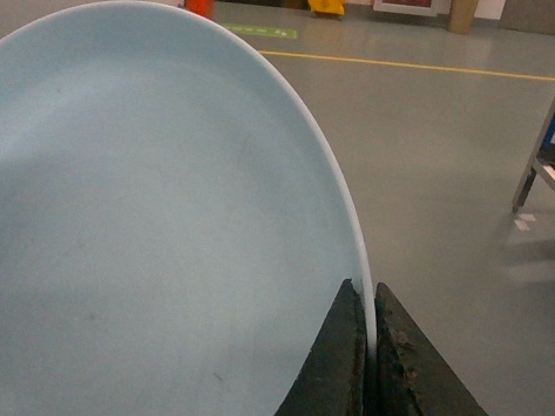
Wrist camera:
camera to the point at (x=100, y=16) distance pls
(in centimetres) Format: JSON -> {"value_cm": 13.2}
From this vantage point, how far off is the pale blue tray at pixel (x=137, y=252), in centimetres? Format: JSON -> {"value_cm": 13.3}
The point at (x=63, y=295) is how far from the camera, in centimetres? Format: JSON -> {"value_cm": 14.0}
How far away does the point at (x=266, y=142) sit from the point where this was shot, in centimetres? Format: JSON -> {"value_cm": 12.0}
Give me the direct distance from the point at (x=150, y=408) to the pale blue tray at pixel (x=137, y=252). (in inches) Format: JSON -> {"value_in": 1.6}
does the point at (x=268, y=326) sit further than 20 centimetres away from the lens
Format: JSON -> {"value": false}
